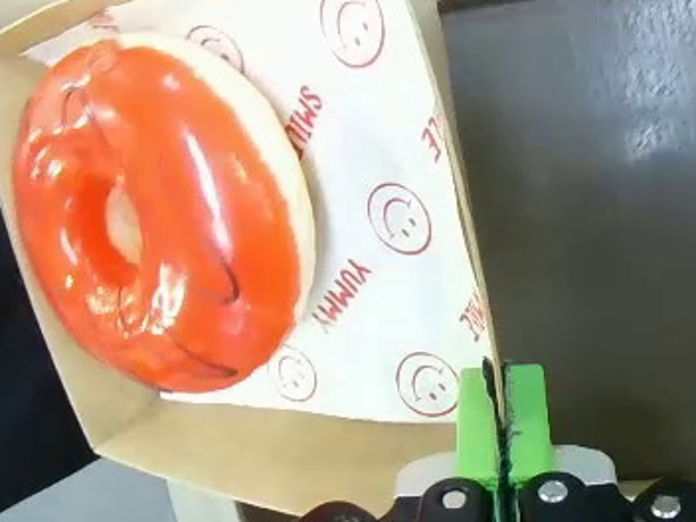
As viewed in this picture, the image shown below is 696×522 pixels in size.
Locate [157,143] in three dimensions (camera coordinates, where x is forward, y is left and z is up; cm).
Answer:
(13.7, 3.8, 2.2)

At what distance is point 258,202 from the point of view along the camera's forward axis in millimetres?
139

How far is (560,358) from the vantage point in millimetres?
295

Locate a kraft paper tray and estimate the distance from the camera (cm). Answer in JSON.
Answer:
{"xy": [254, 439], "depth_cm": 20.0}

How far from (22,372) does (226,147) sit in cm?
50.6

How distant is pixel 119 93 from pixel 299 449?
103 millimetres

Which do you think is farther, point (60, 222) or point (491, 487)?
point (60, 222)

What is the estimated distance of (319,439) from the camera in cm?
18.8

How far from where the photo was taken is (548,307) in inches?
11.43

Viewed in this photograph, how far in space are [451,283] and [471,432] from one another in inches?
1.51

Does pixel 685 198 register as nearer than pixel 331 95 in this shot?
No

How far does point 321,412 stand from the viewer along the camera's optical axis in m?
0.20

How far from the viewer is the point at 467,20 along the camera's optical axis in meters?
0.27

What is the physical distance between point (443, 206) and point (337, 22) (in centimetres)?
4.4

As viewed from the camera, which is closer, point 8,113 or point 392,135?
point 392,135

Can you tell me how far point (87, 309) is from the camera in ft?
0.55

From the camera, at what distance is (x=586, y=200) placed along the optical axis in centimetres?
27.1

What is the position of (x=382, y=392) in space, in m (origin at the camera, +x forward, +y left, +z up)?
(0.177, -0.008, -0.033)
